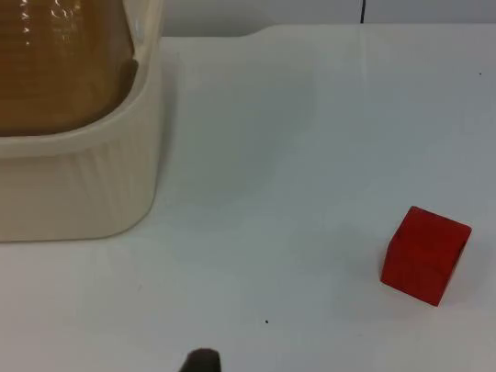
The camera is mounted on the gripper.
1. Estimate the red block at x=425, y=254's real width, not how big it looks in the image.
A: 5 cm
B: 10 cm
A
